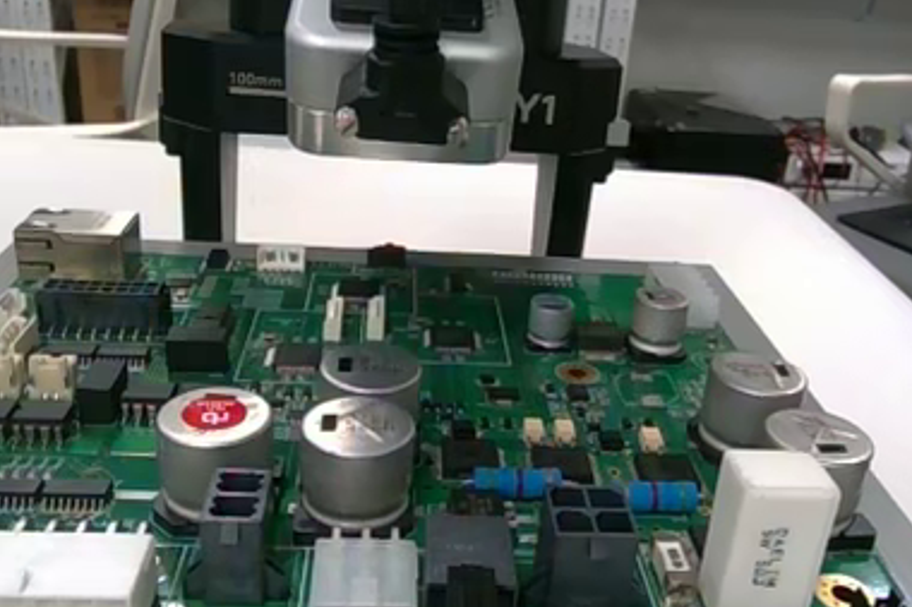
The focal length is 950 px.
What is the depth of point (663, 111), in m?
2.696
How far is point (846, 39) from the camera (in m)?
2.828
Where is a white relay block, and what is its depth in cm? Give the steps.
Pixel: (769, 536)
Endpoints: (708, 531), (823, 554)
Size in pixels = √((823 - 708)² + (554 - 531)²) = 117 px
Actual size ≈ 1.6 cm
Depth = focal length · actual size / size in pixels = 950 · 1.6 / 117 = 13.0 cm
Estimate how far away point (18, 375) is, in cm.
18.4
